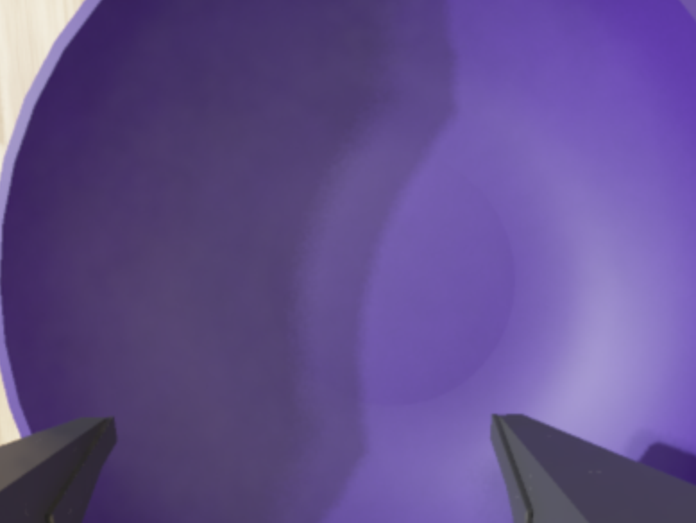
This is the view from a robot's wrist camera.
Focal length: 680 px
- How far do you reckon the bowl near (389, 240) is from the spot at pixel (183, 90)?
A) 6.0 cm B) 12.3 cm
- A) 6.0 cm
- How far do you reckon the spot at pixel (582, 126) is from the spot at pixel (541, 291)?
A) 6.5 cm B) 11.4 cm C) 3.7 cm
- C) 3.7 cm
- How far do you reckon the spot at pixel (238, 498) is from the spot at pixel (611, 294)?
A) 9.8 cm B) 6.1 cm C) 15.6 cm D) 25.0 cm
- A) 9.8 cm
- How far do you reckon the spot at pixel (569, 265) is from the spot at pixel (322, 274)?
A) 2.8 cm B) 5.9 cm
- B) 5.9 cm
